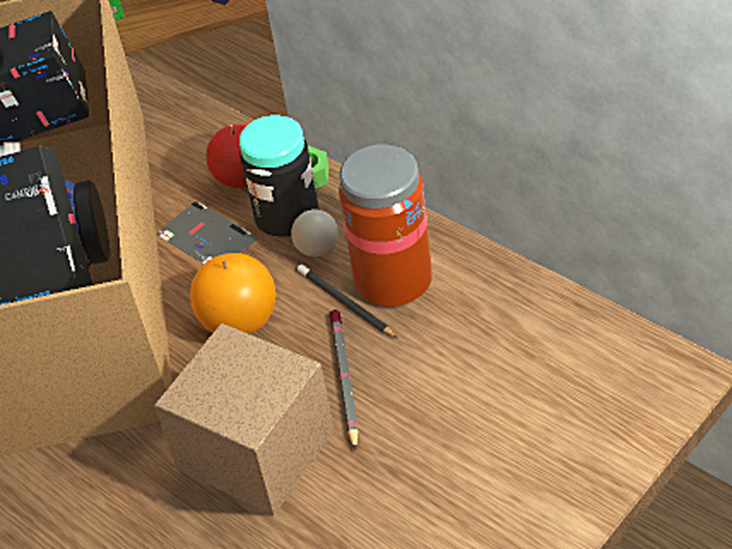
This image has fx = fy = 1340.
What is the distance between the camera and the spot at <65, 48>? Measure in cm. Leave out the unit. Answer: 118.1
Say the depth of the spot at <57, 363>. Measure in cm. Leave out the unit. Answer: 103.5
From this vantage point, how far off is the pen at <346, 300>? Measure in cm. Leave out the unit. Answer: 117.0
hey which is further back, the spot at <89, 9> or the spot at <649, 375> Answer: spot at <89, 9>
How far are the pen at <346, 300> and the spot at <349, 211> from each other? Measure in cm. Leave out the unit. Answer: 10.7
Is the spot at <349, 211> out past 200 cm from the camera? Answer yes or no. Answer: No
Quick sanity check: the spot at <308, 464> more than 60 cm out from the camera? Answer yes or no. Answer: Yes
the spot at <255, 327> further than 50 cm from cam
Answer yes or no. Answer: Yes
